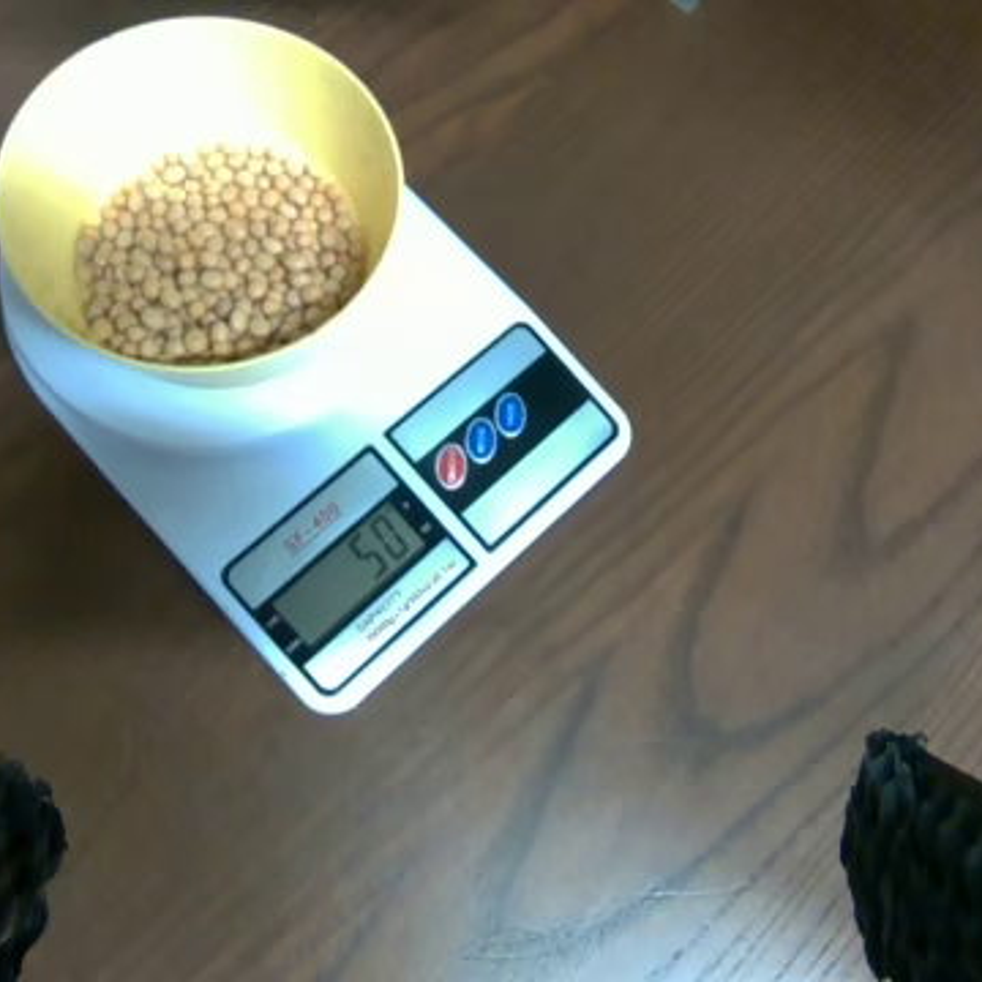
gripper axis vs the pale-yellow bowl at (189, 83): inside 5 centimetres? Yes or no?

no

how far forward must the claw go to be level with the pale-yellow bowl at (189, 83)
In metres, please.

about 0.248 metres

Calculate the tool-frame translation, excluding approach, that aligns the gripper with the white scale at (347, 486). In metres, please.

left 0.037 metres; down 0.059 metres

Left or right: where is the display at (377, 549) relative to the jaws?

left

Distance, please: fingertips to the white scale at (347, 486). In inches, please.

about 8.4 inches

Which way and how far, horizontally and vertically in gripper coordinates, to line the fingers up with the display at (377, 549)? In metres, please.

left 0.026 metres; down 0.078 metres

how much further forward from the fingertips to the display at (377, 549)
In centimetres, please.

about 19.2 centimetres

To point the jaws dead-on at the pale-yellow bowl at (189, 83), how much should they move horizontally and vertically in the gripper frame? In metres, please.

left 0.087 metres; up 0.066 metres

